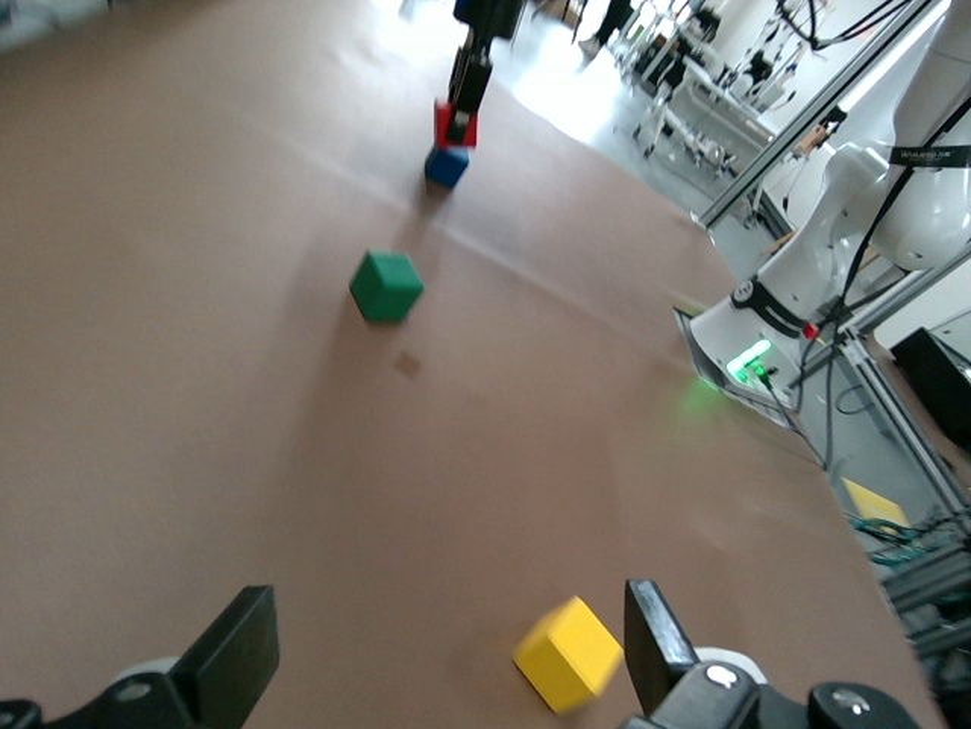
For a two-finger grasp, how wide is the blue block @ x=446, y=163?
[A] 19 millimetres [B] 55 millimetres [C] 32 millimetres [D] 93 millimetres

B

distance camera the red block @ x=443, y=110
[A] 803 millimetres [B] 405 millimetres

A

What's the 3D distance the blue block @ x=446, y=163 to the red block @ x=443, y=110?
[A] 161 millimetres [B] 78 millimetres

B

